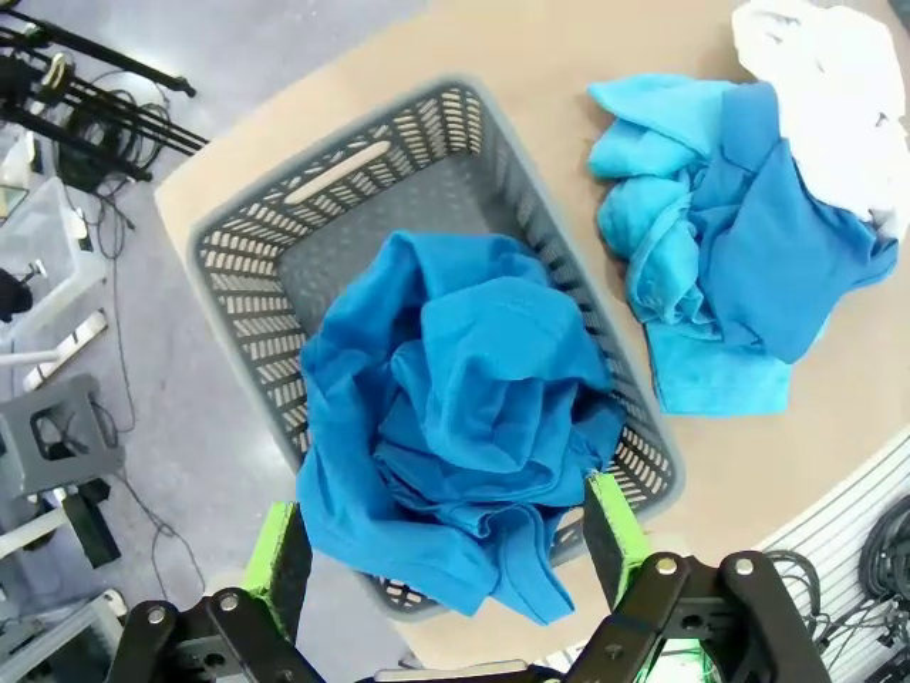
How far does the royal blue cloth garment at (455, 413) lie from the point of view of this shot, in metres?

0.262 metres

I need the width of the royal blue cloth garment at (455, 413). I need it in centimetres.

22.0 centimetres

